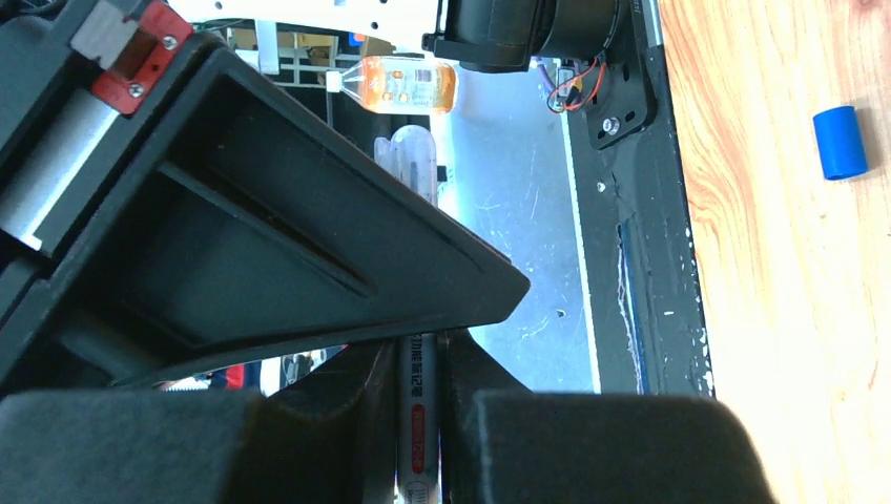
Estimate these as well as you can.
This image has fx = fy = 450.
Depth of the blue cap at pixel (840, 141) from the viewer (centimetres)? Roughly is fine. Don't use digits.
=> twenty centimetres
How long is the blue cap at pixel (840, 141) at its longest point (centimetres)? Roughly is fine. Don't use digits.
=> three centimetres
